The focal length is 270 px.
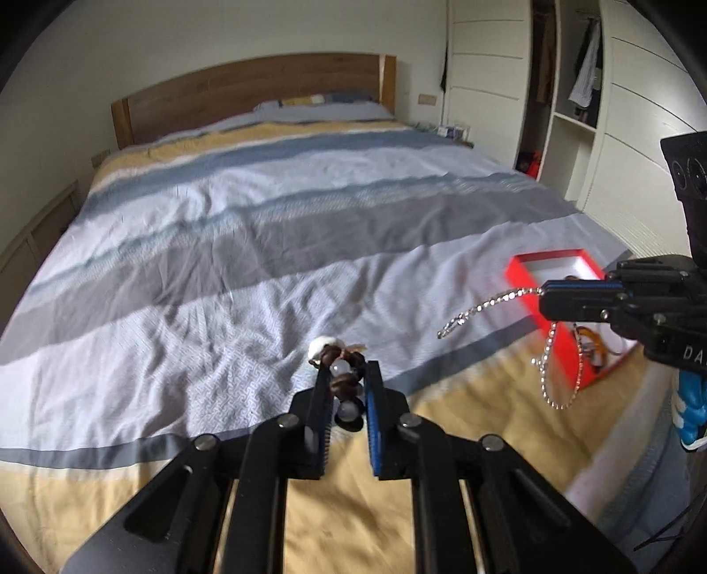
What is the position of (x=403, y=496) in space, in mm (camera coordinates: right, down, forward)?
(41, 151, 162)

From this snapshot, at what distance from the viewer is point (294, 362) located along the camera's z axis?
0.252 m

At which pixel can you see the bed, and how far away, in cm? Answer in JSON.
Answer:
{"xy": [221, 247], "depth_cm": 39.2}

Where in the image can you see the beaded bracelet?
(338, 353)

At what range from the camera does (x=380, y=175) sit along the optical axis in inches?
24.26

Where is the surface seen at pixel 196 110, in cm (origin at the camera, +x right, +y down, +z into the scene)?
(-90.1, -110.2, 112.6)

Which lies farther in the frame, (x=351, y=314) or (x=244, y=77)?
(x=244, y=77)

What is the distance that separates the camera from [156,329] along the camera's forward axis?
266 millimetres

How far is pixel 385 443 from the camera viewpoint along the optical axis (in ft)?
0.239

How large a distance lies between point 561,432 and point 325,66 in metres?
1.915

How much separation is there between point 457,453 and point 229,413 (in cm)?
21.0

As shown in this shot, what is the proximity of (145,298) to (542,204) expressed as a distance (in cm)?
87.4

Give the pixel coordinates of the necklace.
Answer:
[487, 304]

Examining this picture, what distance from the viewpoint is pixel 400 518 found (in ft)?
0.485

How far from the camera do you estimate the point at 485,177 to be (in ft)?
2.177

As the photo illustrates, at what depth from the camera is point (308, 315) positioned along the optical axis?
0.967 feet

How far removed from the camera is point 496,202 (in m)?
0.524

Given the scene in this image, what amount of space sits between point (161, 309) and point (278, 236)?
0.211 meters

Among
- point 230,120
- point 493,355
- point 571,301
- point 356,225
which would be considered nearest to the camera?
point 571,301

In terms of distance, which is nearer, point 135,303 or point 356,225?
point 135,303
